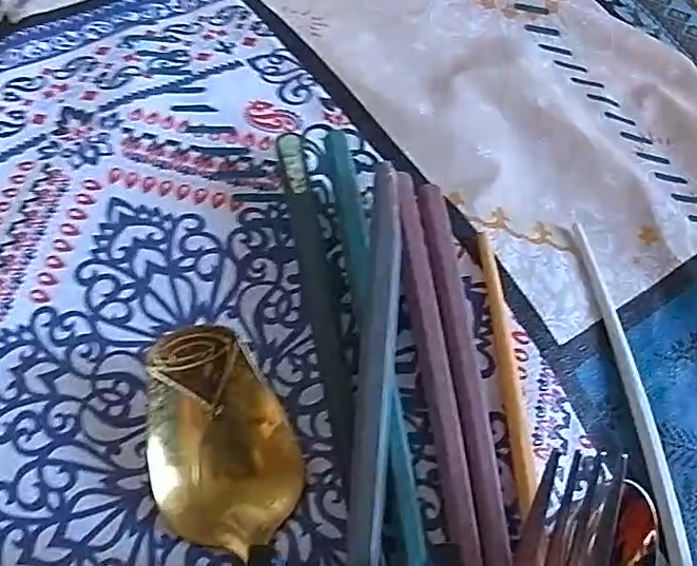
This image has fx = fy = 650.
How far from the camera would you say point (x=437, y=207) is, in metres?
0.176
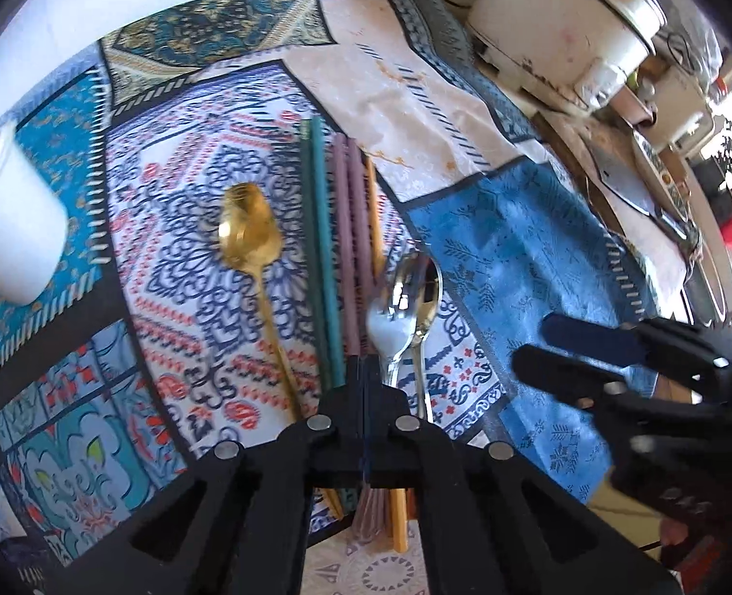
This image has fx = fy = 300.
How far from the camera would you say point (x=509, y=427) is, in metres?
0.158
